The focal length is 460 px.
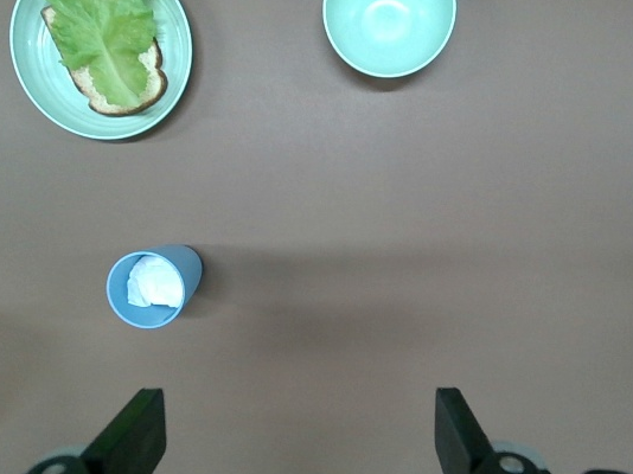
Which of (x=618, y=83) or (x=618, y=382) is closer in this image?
(x=618, y=83)

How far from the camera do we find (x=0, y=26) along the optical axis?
0.53 metres

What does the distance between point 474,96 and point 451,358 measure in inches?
12.59

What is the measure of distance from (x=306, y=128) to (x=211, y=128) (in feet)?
0.36

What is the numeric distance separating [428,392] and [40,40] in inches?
24.45

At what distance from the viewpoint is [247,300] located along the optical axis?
1.875 feet

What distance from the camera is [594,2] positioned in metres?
0.50

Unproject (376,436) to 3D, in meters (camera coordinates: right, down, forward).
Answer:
(0.078, 0.258, 0.596)

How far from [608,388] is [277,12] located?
0.61 meters

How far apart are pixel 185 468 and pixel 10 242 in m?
0.36

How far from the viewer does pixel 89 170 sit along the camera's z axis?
1.809ft

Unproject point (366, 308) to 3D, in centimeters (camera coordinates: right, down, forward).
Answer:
(6.2, 8.8, 56.7)

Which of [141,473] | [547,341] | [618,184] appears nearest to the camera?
[141,473]

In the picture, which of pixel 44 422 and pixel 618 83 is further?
pixel 44 422

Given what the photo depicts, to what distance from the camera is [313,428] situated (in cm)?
59.8

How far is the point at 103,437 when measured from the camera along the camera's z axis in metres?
0.12

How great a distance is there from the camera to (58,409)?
1.992ft

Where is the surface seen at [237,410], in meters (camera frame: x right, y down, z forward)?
(-0.101, 0.223, 0.597)

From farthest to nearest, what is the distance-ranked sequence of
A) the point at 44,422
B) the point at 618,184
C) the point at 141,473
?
the point at 44,422
the point at 618,184
the point at 141,473

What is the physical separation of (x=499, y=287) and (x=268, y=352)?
0.30 m

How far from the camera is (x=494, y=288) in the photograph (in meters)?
0.56

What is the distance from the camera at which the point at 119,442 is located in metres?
0.12

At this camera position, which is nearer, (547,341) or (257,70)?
(257,70)
